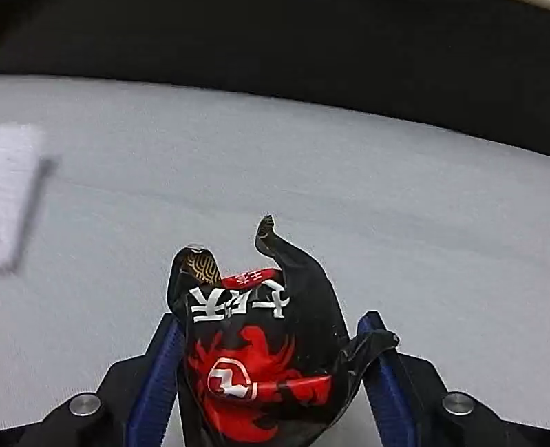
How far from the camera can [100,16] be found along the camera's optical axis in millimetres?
236

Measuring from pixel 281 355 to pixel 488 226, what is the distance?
14.3cm

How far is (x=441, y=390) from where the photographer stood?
8.4cm

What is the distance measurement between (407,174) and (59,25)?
254 millimetres

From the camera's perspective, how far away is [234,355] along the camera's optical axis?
0.336 ft

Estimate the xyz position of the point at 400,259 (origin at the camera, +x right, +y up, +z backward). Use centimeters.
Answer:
(5.8, -1.7, -19.0)

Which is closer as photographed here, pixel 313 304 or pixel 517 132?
pixel 313 304

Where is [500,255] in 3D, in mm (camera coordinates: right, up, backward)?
(110, -16, -185)

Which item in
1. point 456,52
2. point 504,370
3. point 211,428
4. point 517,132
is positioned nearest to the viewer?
point 211,428

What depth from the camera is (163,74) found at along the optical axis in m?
0.27

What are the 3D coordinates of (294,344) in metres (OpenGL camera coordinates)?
(0.005, -0.031, -0.105)

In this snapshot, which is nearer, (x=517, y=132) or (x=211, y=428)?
(x=211, y=428)

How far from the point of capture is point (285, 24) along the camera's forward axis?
0.686ft

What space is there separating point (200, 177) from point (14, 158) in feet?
0.37

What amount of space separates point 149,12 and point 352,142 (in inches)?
5.69

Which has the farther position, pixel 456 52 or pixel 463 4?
pixel 456 52

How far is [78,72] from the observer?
286 millimetres

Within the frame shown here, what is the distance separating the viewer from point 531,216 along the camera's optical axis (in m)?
0.19

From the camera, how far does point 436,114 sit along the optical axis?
0.23m

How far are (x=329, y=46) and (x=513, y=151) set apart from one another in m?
0.12

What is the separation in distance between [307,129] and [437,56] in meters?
0.08

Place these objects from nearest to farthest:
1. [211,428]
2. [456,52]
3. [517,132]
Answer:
[211,428], [456,52], [517,132]

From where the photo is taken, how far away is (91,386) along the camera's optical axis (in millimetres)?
169
